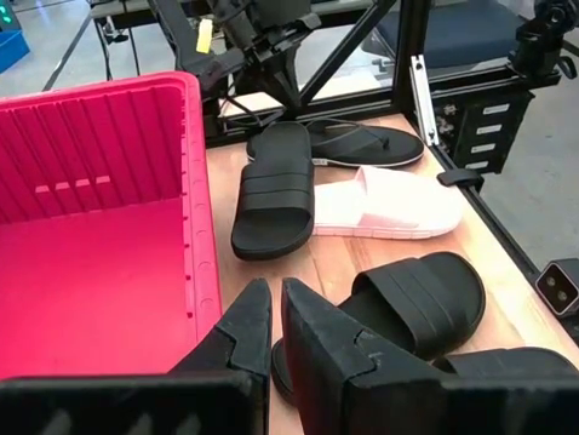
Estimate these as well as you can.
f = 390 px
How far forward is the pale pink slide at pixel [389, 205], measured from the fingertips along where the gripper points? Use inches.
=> Around 15.0 inches forward.
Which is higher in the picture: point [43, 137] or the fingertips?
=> In the picture, point [43, 137] appears higher than the fingertips.
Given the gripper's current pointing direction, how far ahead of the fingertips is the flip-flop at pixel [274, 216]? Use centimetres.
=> Close to 38.2 centimetres.
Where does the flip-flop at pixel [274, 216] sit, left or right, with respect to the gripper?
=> Going by the photo, right.
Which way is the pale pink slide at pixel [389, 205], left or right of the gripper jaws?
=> Right for the pale pink slide at pixel [389, 205].
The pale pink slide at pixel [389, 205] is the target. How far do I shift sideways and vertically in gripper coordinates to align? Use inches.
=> You'd move 7.2 inches right and 3.8 inches down.
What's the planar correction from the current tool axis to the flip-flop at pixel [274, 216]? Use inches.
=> Move 1.4 inches right and 4.4 inches down.
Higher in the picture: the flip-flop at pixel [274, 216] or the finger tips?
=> In the picture, the flip-flop at pixel [274, 216] appears higher than the finger tips.
